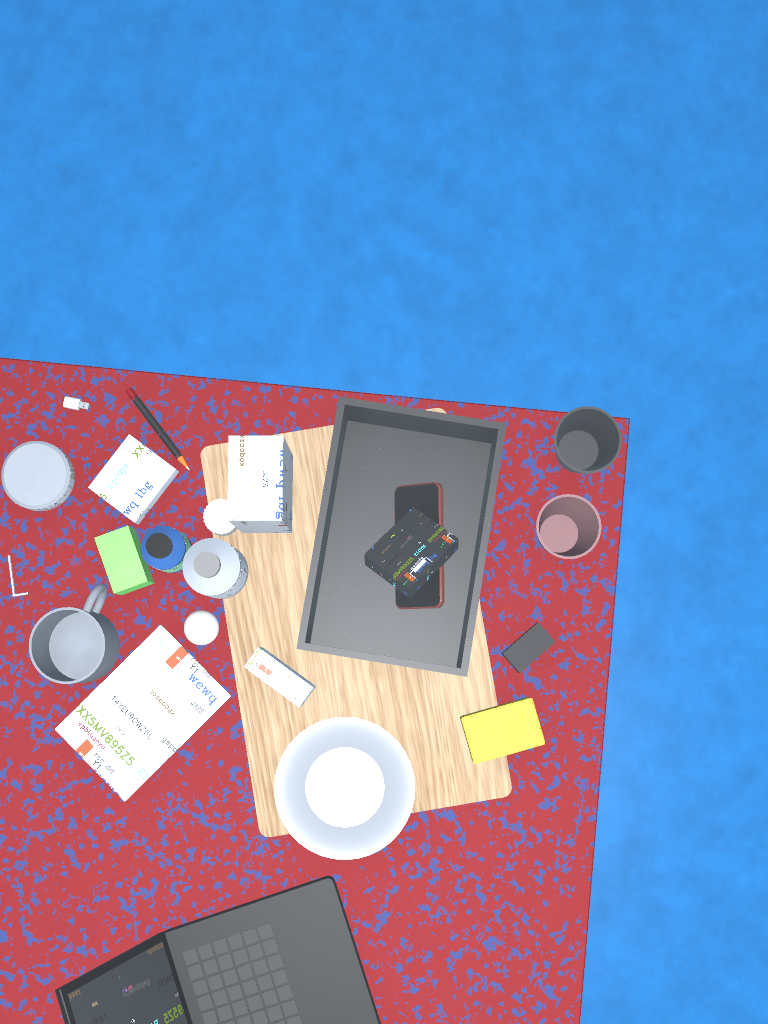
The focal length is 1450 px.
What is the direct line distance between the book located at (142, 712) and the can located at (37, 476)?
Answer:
1.0 ft.
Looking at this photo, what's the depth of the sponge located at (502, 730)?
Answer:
5.7 ft.
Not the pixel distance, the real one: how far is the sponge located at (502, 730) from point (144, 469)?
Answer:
1.8 ft.
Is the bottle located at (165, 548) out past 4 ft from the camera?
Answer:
Yes.
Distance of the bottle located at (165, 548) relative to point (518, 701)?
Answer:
1.5 ft.
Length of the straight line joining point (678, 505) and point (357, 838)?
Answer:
4.0 ft.
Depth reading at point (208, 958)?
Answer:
5.8 ft.
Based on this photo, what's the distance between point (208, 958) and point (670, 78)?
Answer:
6.3 ft.
